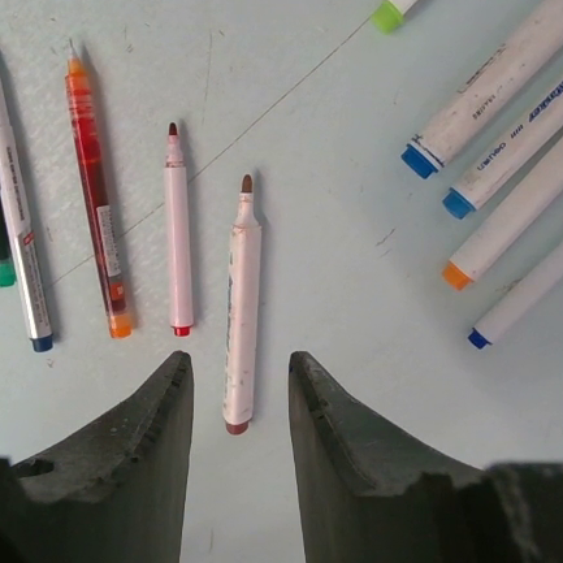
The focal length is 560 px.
Compared with the jaws, the orange pen at [77, 83] is off to the left.
For alignment with the white pen at [4, 151], the direction of travel is left.
The left/right gap between the gripper fingers and the blue pen cap at [457, 204] measures 80 millimetres to the right.
